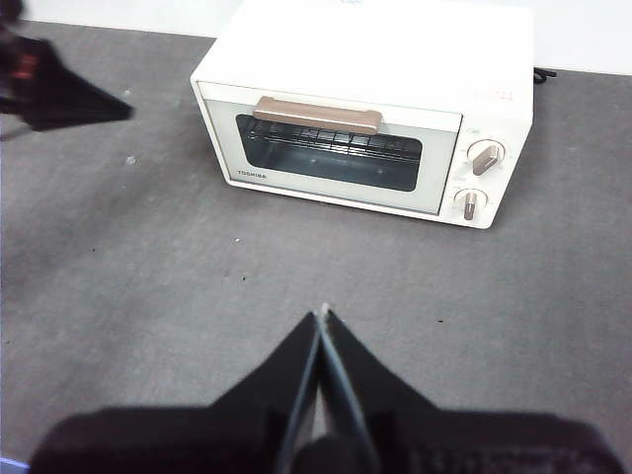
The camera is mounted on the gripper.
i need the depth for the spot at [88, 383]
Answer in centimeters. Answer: 49 cm
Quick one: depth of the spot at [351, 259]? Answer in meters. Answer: 0.58 m
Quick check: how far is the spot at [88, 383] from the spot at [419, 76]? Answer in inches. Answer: 19 in
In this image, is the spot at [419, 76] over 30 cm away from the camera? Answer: yes
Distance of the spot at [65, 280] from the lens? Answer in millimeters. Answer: 570 mm
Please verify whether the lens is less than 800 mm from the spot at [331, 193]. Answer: yes
